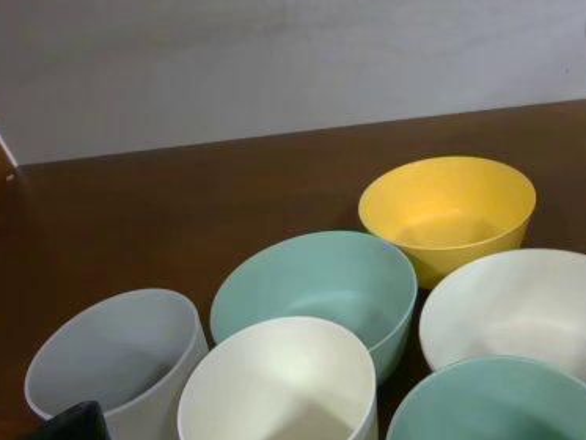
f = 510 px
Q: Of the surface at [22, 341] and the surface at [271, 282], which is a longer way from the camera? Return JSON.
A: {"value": "surface at [22, 341]"}
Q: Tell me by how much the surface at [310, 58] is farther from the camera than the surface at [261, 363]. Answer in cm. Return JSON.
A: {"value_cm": 35.3}
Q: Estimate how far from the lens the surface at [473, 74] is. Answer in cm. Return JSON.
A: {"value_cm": 54.7}
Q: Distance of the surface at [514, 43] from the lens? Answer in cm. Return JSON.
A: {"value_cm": 52.0}
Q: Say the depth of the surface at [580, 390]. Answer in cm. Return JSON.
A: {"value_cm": 16.3}
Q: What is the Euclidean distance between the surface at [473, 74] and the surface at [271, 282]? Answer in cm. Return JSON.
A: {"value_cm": 36.0}
